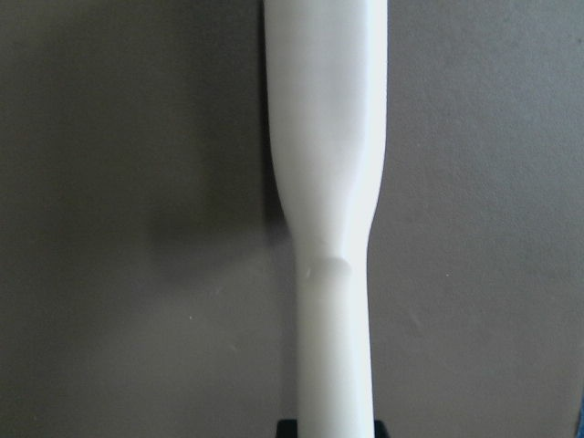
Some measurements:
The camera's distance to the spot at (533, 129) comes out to 19.9 centimetres.
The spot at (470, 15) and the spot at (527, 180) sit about 8.2 centimetres from each other.
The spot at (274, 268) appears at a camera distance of 20.6 centimetres.
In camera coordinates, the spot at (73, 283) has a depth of 20.6 centimetres.
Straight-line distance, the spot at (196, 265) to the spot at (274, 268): 3.8 centimetres.
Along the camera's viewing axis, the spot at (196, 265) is 20.6 centimetres out.
